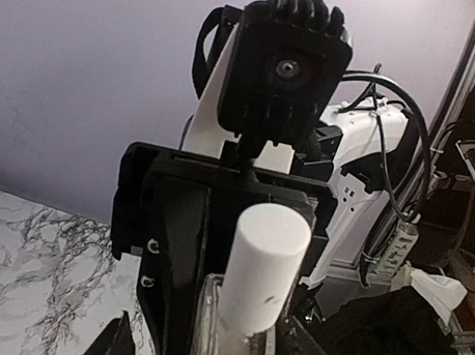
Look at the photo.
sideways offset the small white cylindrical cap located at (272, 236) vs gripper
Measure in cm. right: 1.4
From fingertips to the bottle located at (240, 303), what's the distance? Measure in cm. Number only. 2.7
